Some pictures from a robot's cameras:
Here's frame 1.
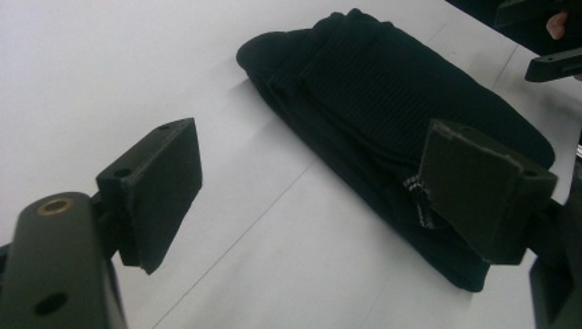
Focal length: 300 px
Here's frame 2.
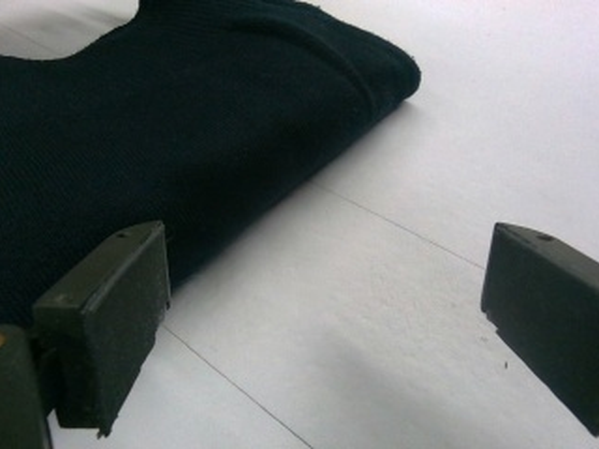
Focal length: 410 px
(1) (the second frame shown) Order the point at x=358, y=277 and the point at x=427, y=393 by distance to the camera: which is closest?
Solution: point at x=427, y=393
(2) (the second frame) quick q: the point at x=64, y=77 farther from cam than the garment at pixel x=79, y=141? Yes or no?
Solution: Yes.
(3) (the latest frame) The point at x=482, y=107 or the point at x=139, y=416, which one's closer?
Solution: point at x=139, y=416
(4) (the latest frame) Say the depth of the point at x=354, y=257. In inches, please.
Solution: 6.7
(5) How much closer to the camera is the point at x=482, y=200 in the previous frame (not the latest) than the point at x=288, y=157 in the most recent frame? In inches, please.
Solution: 3.5
